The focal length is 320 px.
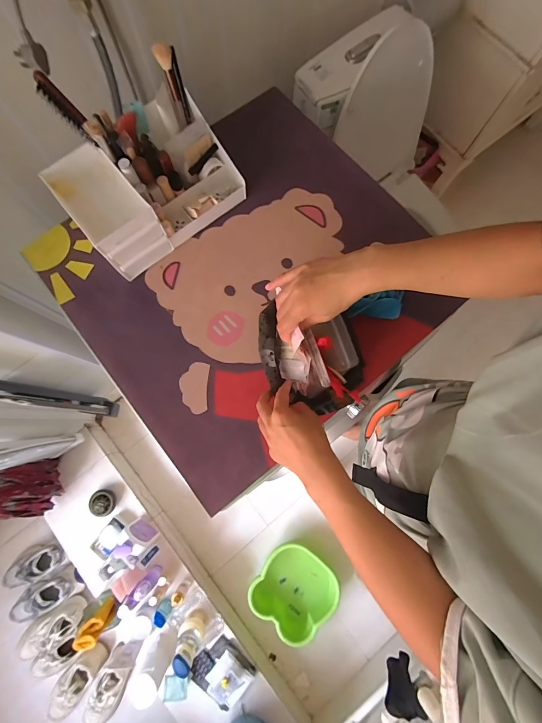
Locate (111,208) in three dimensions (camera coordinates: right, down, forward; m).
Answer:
(-0.246, -0.236, 0.489)

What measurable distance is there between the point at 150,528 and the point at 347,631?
2.484 feet

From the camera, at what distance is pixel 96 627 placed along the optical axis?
894mm

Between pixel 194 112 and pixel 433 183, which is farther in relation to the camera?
pixel 433 183

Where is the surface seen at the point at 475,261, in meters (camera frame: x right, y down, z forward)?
(0.204, -0.099, 0.316)

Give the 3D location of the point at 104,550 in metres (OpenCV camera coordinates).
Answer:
(-0.535, 0.610, 1.019)

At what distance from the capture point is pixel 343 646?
106.3 centimetres

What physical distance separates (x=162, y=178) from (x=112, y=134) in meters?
0.083

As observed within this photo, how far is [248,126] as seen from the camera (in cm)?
55.5

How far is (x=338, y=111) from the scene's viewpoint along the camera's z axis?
730 mm

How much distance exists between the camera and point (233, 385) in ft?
1.661

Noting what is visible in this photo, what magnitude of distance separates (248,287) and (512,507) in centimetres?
44.2

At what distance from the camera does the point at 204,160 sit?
532mm

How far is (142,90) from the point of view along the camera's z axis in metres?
0.632

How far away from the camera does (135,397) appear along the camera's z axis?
0.500m

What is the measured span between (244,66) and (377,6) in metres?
0.586

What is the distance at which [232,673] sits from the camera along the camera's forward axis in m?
0.945

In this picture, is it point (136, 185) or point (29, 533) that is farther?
point (29, 533)

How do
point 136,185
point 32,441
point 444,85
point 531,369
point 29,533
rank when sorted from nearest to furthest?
1. point 531,369
2. point 136,185
3. point 32,441
4. point 444,85
5. point 29,533

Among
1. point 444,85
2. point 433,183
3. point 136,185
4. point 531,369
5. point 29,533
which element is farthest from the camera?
point 433,183

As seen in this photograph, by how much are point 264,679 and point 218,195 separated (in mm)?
1340

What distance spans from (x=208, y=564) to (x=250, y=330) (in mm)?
1022

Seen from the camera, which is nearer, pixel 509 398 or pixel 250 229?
pixel 509 398
